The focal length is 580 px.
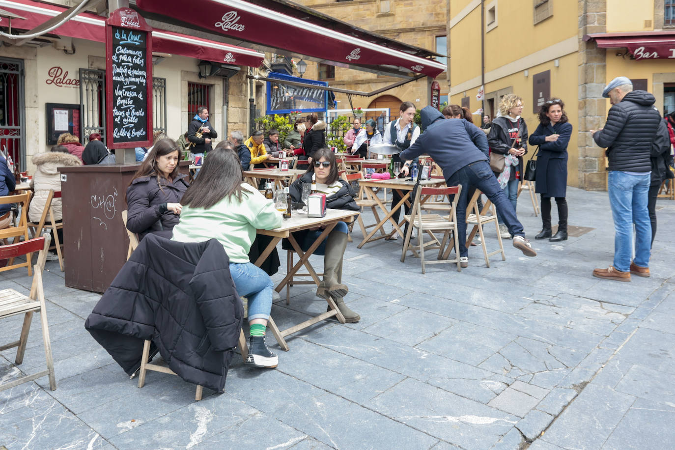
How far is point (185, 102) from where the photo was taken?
13.0 metres

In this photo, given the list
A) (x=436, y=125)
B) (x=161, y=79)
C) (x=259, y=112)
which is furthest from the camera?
(x=259, y=112)

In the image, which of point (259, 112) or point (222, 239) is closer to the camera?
point (222, 239)

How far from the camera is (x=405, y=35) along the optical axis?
29906mm

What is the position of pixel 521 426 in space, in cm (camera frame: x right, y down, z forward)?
(88, 96, 277)

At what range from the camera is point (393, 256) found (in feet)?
21.3

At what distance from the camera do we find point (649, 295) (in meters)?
4.95

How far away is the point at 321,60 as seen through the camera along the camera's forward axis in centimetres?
734

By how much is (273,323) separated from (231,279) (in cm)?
71

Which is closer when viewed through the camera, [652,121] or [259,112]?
[652,121]

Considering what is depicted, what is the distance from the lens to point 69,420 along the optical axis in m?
2.79

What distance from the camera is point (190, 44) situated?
10.2m

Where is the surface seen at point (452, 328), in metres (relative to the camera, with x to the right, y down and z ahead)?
(0.81, 0.73, 4.11)

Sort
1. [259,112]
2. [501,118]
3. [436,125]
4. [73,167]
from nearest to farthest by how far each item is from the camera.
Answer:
[73,167] → [436,125] → [501,118] → [259,112]

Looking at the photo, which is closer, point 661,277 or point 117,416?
point 117,416

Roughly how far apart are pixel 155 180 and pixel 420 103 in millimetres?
28120

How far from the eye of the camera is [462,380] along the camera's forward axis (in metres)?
3.26

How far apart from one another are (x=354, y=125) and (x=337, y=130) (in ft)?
2.82

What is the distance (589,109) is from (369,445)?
40.8 feet

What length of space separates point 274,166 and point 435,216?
265 inches

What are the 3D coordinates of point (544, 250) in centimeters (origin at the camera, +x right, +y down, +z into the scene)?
(239, 30, 676)

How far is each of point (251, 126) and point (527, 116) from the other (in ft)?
27.0

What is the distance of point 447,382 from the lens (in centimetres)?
323
